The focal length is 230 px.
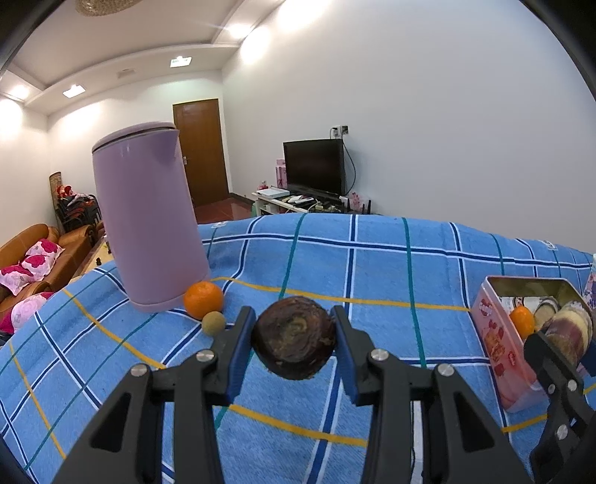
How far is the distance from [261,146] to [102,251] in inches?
90.54

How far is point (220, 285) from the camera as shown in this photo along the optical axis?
0.978 feet

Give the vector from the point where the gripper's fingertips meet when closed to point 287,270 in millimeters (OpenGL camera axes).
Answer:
(-6, 14, -170)

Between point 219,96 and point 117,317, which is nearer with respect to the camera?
point 117,317

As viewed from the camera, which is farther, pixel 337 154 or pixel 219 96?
pixel 219 96

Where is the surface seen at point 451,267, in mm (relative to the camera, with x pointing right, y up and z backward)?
(212, -17, -248)

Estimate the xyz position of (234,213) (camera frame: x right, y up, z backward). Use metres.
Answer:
(-0.896, 0.645, -3.452)

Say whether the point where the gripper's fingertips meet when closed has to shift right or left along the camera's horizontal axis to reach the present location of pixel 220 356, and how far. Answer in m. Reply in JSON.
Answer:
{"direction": "left", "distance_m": 0.027}

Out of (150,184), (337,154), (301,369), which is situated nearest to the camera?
(301,369)

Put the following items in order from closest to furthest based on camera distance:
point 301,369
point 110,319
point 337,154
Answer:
1. point 301,369
2. point 110,319
3. point 337,154

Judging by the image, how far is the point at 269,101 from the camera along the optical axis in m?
2.296

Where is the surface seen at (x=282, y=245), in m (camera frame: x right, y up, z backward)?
(-0.013, 0.012, -0.322)

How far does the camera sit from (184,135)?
136.50 inches

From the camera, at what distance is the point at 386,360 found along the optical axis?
0.073m

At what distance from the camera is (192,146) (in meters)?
3.621

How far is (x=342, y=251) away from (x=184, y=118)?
444.6 cm

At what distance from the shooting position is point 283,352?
95mm

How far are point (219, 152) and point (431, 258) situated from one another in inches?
176.39

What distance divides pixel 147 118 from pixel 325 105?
134.09 inches

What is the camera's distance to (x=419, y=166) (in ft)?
3.879

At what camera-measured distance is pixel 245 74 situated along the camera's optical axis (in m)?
2.579

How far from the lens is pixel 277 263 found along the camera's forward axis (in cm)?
31.0

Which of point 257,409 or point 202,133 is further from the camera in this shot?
point 202,133

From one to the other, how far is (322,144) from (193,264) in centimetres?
168.2

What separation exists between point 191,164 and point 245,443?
4.458 meters

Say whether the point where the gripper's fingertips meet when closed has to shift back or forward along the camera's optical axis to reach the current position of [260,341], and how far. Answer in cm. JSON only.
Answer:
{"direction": "back", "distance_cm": 2.9}

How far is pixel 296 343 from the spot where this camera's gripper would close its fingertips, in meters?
0.034
